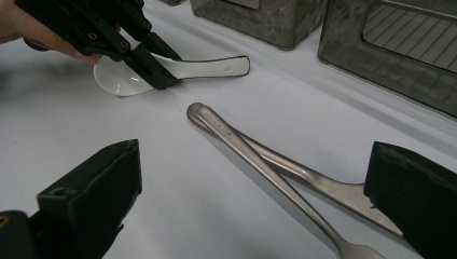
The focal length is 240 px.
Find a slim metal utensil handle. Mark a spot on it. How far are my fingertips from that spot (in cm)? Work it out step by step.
Where the fingertips would meet: pixel (246, 143), depth ≈ 11.2 cm
Slim metal utensil handle: pixel (208, 116), depth ≈ 18.3 cm
Ahead = object depth − fingertip depth = 18.3 − 11.2 = 7.1 cm
Right of the fingertips ≈ -2.4 cm
Down from the fingertips ≈ -1.7 cm
Total distance = √(ahead² + right² + down²) = √(7.1² + (-2.4)² + (-1.7)²) = 7.7 cm
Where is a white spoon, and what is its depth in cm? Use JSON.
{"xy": [118, 79], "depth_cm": 21.6}
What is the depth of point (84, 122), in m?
0.206
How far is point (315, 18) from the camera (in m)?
0.227
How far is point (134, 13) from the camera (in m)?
0.201
